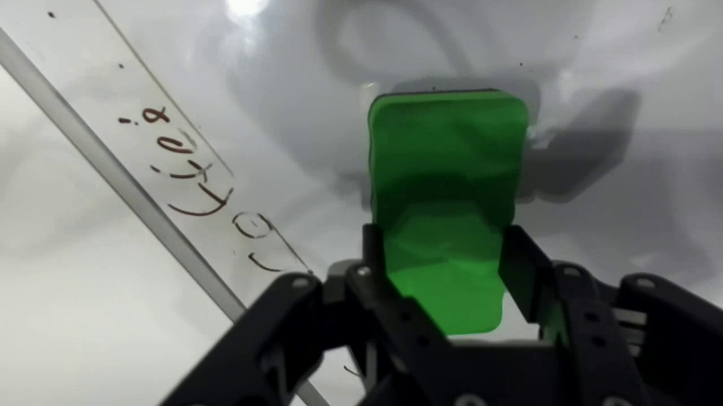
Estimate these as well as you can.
**Question:** Find the real distance, not the image one, between the surface at (520, 197) and the duster at (449, 129). Use metres. Answer in JSON.
**Answer:** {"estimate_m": 0.060}

**Question:** Give me the depth of the duster at (449, 129). Use metres. Answer in JSON.
**Answer:** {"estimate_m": 0.144}

**Question:** how about the surface at (586, 365), is it farther than 0.12 meters from the camera
Answer in JSON.
**Answer:** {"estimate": false}

**Question:** How long would a straight line from the surface at (211, 235) to the surface at (517, 279) be? Use metres. Answer in JSON.
**Answer:** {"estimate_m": 0.152}

